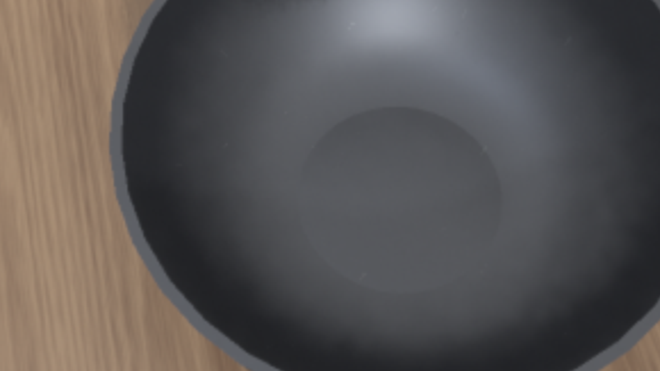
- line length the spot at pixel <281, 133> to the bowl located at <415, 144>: 4.0 centimeters
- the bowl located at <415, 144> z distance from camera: 30.0 centimeters
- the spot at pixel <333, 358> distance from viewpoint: 25.9 centimeters
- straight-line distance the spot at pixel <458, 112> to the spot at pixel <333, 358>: 8.9 centimeters
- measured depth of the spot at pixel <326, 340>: 26.6 centimeters
